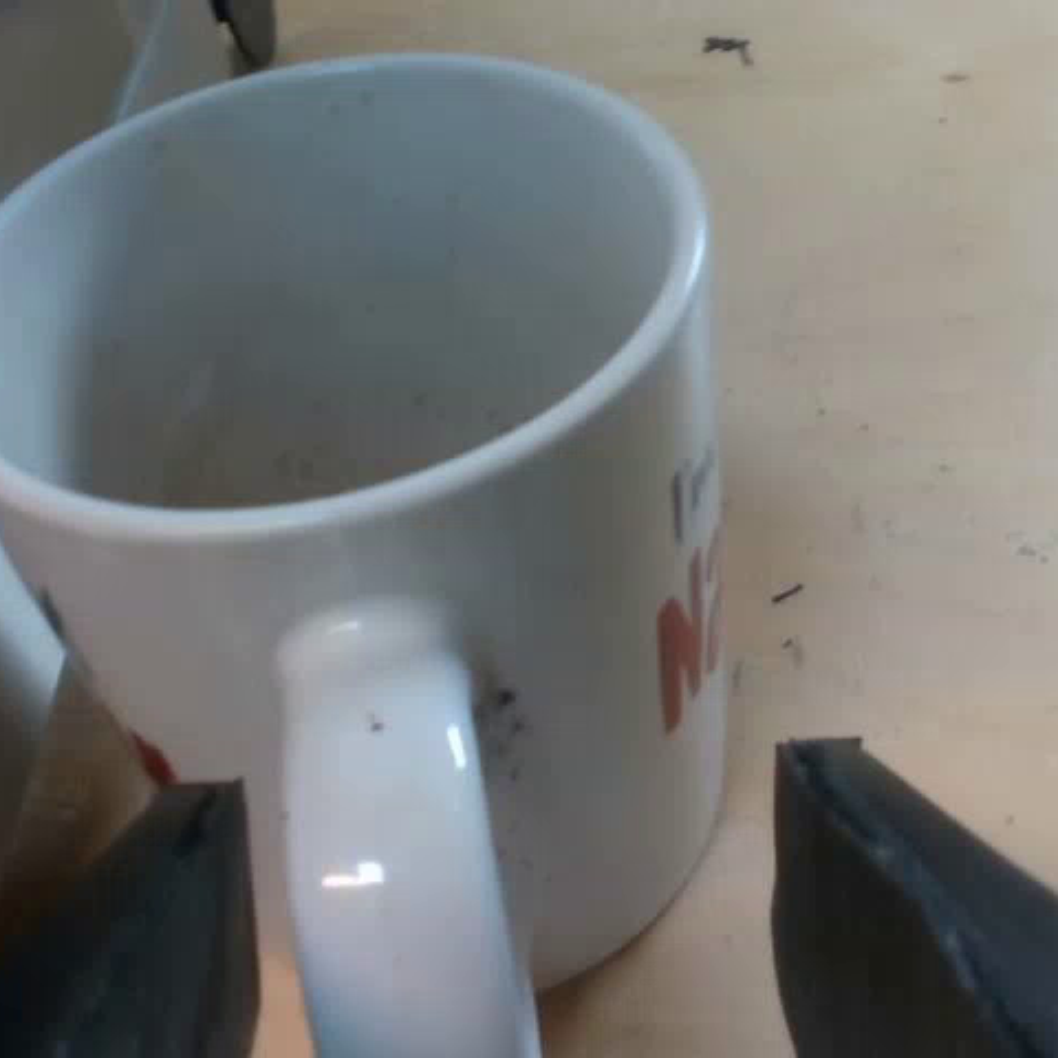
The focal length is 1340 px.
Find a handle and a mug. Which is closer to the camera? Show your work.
Handle: at (404, 860), depth ≈ 10.5 cm
Mug: at (327, 331), depth ≈ 18.2 cm
Comparison: 10.5 < 18.2
Closer: handle
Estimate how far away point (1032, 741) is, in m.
0.20
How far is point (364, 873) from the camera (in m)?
0.10
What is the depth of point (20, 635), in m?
0.19
